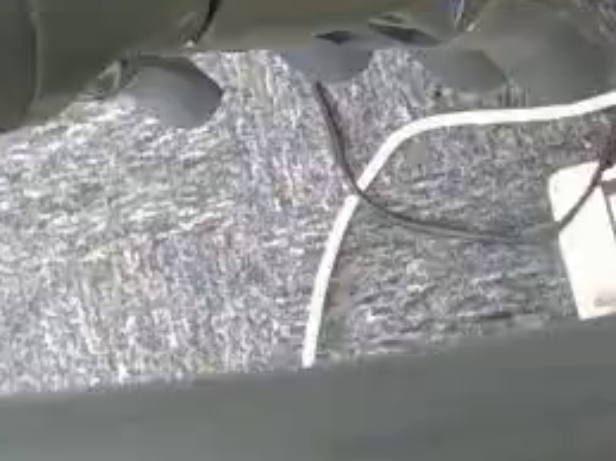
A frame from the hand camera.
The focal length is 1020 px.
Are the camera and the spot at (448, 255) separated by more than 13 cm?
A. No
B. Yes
B. Yes
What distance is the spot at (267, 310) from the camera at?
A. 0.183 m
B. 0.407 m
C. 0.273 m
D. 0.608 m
C. 0.273 m
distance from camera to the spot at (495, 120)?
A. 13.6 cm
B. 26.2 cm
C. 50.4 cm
B. 26.2 cm
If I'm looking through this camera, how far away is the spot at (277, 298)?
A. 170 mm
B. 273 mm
B. 273 mm
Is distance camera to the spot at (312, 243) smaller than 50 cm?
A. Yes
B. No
A. Yes
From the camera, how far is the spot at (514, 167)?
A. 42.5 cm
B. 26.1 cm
B. 26.1 cm
